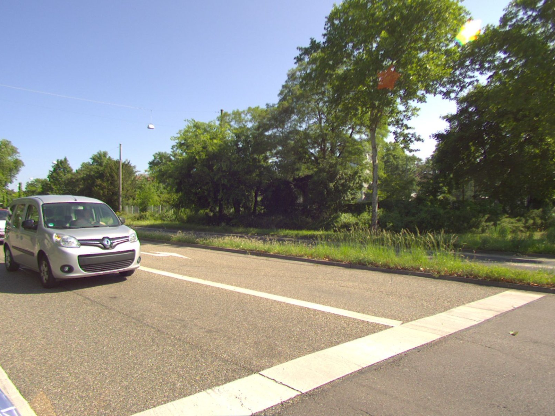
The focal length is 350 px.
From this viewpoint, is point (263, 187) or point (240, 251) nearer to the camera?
point (240, 251)

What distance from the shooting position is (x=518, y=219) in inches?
857

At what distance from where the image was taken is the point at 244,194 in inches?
1022

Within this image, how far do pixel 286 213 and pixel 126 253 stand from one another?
72.2ft

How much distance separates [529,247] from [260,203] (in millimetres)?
19916

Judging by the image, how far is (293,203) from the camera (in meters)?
29.1

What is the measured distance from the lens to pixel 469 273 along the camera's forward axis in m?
7.17

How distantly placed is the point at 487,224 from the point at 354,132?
41.4ft

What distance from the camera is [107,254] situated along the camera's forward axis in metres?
6.89

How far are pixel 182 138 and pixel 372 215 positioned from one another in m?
14.5

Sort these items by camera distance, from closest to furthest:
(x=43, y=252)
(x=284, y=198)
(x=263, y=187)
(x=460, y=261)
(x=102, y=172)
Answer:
(x=43, y=252) → (x=460, y=261) → (x=263, y=187) → (x=284, y=198) → (x=102, y=172)

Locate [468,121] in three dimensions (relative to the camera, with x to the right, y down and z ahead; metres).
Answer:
(12.99, -5.75, 24.55)

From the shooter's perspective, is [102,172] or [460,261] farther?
[102,172]

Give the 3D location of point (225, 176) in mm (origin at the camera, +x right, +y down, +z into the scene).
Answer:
(-4078, -2355, 26730)

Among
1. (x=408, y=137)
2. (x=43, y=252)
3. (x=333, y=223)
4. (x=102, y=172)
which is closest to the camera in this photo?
(x=43, y=252)

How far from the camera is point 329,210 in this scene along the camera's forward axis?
28154 millimetres

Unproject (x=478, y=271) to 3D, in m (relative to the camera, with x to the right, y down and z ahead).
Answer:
(3.96, 1.22, 7.14)

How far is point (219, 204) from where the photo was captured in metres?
27.6

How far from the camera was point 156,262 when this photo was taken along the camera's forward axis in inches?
372

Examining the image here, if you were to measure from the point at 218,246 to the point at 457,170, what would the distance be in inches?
779

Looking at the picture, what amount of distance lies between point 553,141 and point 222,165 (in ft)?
64.8

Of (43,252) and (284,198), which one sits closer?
(43,252)

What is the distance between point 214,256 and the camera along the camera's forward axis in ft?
34.9
